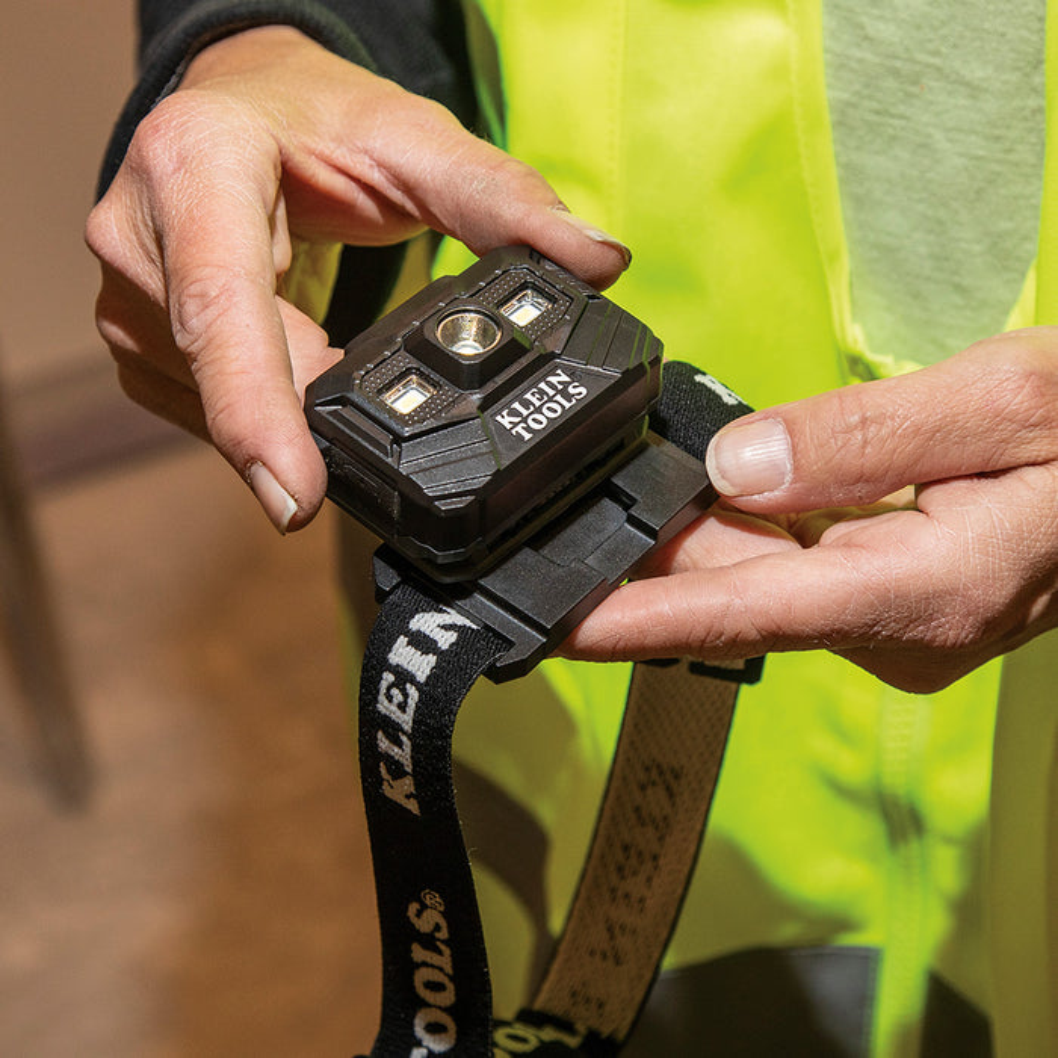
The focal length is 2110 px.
Would the led lens seen at <467, 333> make it through a 30 millimetres-wide passage? Yes.
Would the black plastic housing seen at <484, 411> make it through a 40 millimetres-wide passage? No.
the depth at the led lens seen at <467, 333>, in millimetres? No need to be exact. 429
The led lens seen at <467, 333> is how far from the black plastic housing seen at <484, 411>, in millimetres? No need to be exact. 20
